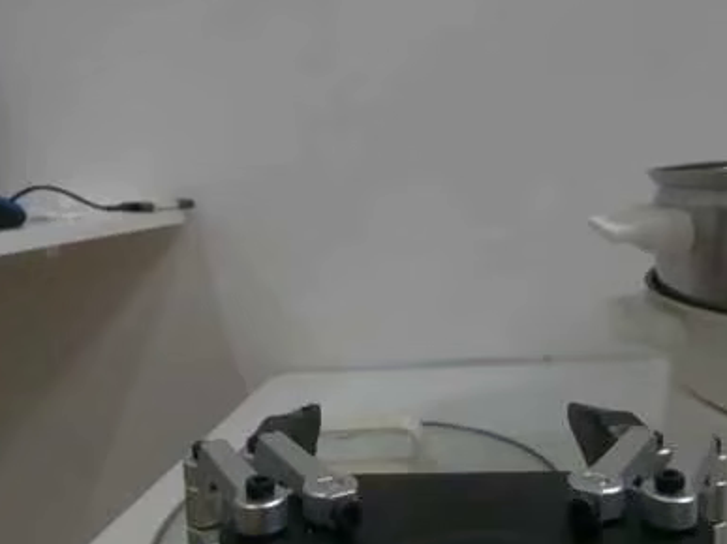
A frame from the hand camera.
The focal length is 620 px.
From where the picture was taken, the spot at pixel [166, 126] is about 77.8 cm away.
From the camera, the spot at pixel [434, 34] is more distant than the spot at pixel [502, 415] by 11.8 cm.
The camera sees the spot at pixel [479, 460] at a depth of 48.2 cm.
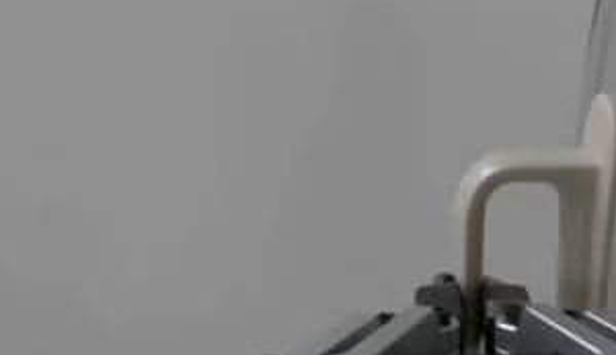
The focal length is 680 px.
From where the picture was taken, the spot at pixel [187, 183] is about 59.8 cm away.
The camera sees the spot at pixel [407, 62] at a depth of 58.3 cm.
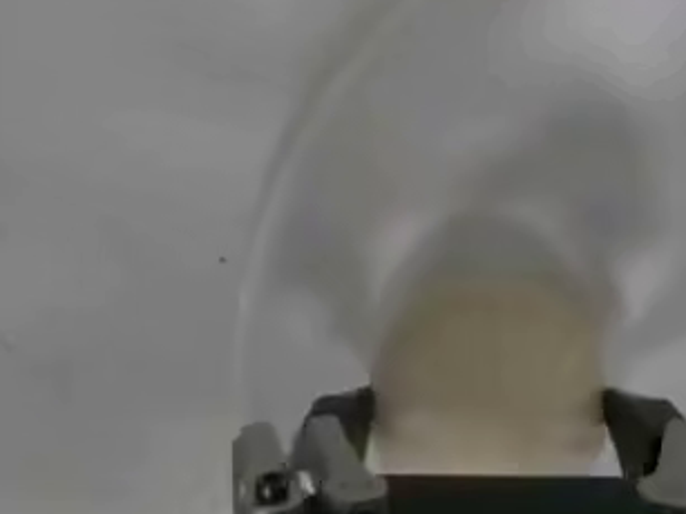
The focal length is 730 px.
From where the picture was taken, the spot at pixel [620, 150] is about 23.3 cm away.
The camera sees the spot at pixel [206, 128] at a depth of 25.5 cm.
